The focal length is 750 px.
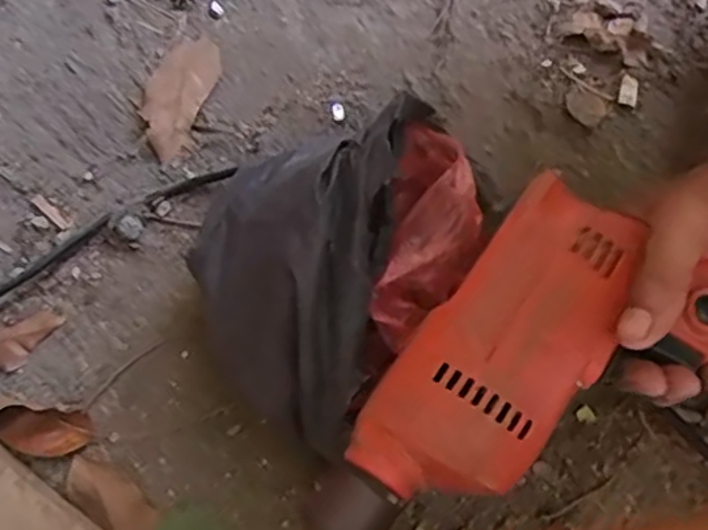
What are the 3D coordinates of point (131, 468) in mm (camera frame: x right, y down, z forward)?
(-132, 121, 443)

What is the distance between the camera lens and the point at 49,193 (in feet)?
1.620

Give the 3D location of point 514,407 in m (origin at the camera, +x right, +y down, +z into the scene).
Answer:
(0.066, 0.059, 0.309)

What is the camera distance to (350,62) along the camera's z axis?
19.88 inches

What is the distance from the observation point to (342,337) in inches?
13.68

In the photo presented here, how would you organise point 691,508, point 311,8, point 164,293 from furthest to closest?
1. point 311,8
2. point 164,293
3. point 691,508

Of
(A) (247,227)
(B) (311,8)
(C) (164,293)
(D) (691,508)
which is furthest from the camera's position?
(B) (311,8)

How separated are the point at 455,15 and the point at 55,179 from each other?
28.9 centimetres

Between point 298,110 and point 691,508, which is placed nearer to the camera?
point 691,508

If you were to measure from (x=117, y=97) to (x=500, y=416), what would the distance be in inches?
13.48

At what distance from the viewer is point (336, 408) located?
13.86 inches

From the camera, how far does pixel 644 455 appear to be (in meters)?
0.419

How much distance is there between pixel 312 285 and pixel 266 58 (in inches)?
8.94

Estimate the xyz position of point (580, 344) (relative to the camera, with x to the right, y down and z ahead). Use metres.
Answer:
(0.097, 0.034, 0.322)

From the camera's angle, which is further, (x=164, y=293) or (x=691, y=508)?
(x=164, y=293)

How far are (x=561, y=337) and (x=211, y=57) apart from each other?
1.025 feet

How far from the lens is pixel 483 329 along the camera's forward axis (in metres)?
0.320

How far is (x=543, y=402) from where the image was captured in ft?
1.032

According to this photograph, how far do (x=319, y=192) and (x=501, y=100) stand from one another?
0.197 metres

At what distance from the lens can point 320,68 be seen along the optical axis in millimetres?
504

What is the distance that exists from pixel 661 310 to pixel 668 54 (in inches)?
9.63

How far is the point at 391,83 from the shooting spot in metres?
0.498

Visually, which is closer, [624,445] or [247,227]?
[247,227]
